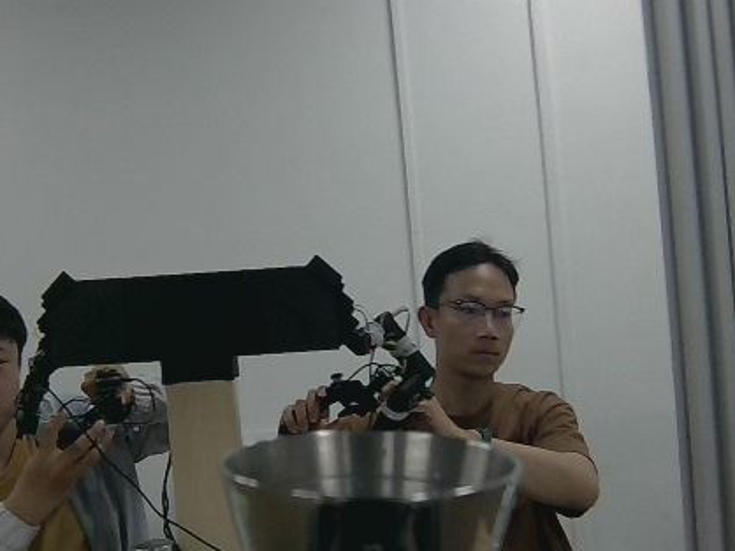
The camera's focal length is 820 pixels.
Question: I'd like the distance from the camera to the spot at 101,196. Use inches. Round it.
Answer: 93 in

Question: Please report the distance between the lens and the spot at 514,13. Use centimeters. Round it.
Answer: 255 cm

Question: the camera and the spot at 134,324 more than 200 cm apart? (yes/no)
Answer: No

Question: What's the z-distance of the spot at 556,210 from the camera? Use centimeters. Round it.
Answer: 251 cm

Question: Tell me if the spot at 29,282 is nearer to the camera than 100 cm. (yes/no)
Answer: No

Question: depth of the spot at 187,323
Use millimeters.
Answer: 1105 mm

